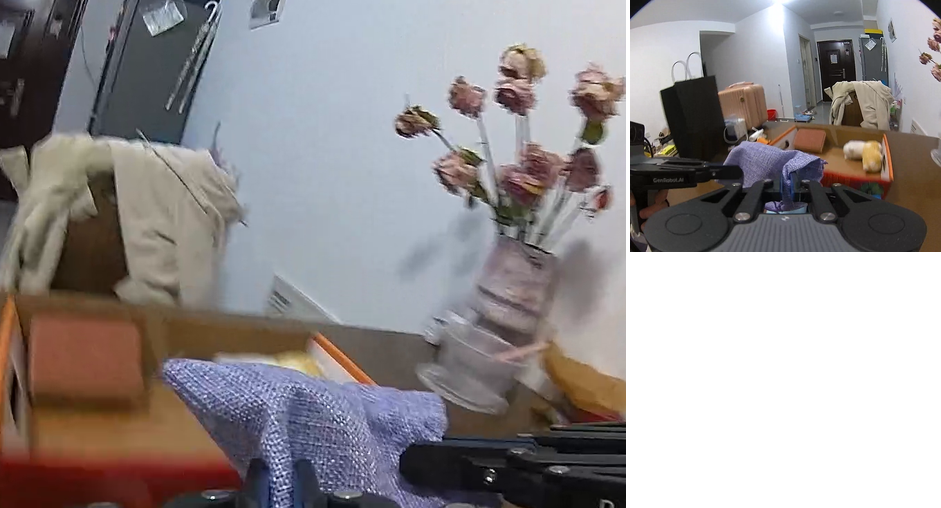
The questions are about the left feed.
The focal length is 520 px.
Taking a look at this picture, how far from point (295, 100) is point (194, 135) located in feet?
3.745

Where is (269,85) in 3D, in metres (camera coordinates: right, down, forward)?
(-0.176, -0.715, 2.092)

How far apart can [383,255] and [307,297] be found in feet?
1.119

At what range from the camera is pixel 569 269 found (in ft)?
2.803

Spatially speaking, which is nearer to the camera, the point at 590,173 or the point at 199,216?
the point at 590,173

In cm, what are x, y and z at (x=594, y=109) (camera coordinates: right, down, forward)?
(36.9, -20.4, 59.1)

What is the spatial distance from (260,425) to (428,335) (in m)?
0.820

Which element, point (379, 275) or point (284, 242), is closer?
point (379, 275)

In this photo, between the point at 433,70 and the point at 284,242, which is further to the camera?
the point at 284,242

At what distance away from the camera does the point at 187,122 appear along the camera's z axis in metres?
3.004

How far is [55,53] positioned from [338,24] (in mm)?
3313

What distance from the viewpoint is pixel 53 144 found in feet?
3.455

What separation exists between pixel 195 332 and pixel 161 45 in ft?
9.010

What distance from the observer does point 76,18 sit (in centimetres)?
385.9

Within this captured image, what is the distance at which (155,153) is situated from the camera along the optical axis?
3.843ft

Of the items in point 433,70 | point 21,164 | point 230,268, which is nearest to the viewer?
point 21,164

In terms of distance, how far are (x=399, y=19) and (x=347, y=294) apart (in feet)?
2.707

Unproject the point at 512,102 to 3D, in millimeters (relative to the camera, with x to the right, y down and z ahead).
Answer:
(296, -235, 713)

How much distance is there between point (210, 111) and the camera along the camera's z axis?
2687mm

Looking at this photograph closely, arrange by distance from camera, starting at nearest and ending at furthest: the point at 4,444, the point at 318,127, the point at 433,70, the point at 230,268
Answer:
the point at 4,444 → the point at 433,70 → the point at 318,127 → the point at 230,268

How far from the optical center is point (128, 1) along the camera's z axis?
8.599ft

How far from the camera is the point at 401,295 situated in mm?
1232

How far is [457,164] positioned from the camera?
802mm
